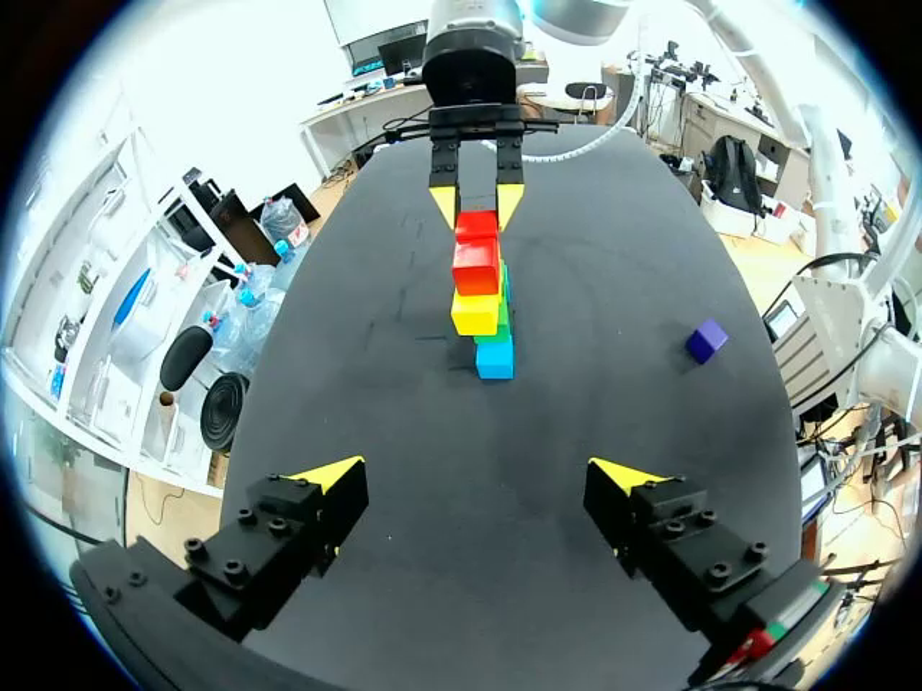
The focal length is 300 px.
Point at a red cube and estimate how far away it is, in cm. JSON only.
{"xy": [476, 267], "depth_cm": 19.9}
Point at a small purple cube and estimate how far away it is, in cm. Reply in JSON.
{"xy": [709, 337], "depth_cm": 23.2}
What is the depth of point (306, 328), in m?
0.362
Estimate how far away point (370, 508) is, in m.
0.238
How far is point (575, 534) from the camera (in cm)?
20.3
